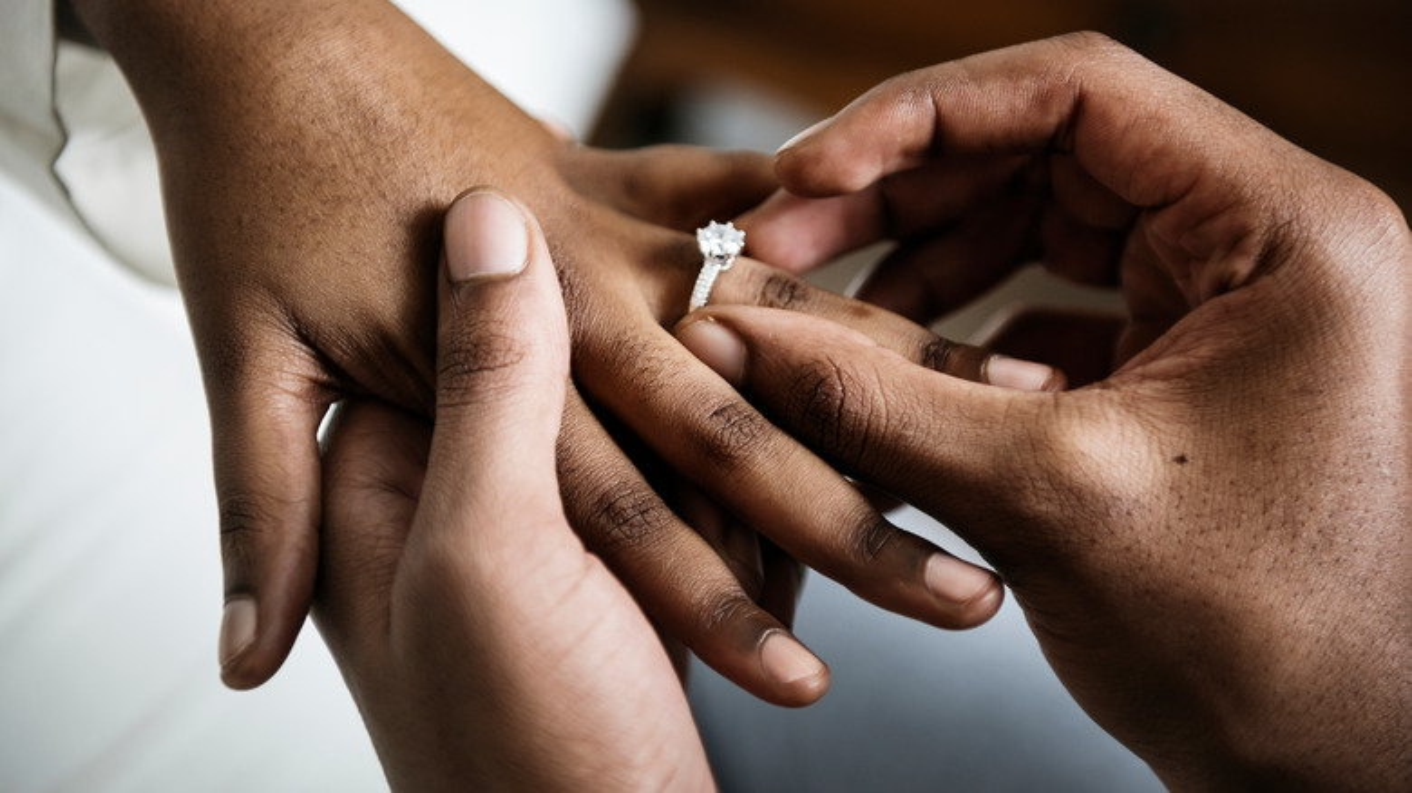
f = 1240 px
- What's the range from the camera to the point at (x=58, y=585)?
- Approximately 249 millimeters
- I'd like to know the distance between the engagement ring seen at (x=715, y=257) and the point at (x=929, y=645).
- Approximately 91 millimeters
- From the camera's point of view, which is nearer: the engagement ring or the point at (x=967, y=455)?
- The point at (x=967, y=455)
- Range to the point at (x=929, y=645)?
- Approximately 253 millimeters
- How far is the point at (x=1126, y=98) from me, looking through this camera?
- Approximately 217 millimeters
